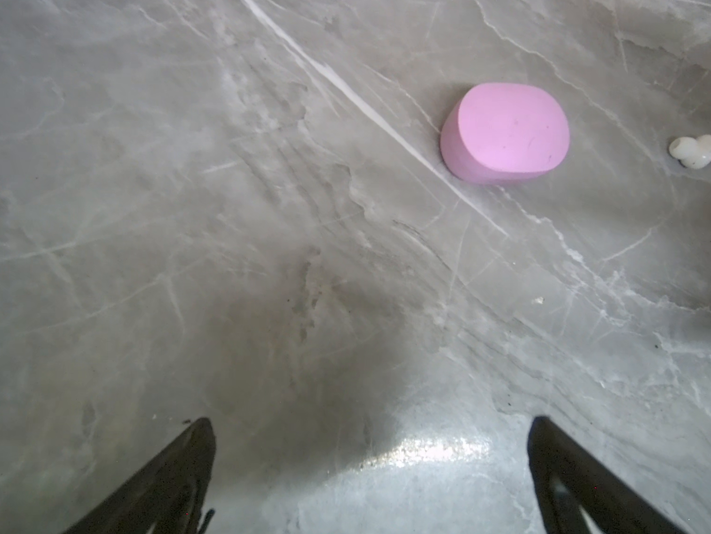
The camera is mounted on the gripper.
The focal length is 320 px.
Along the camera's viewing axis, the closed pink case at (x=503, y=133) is 13.8 cm out.
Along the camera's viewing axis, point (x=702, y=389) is 17.7 cm out.
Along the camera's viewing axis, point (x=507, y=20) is 17.5 cm out.
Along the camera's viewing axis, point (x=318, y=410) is 13.7 cm out.
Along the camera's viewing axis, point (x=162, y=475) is 7.5 cm out.
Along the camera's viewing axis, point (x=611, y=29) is 19.0 cm out.
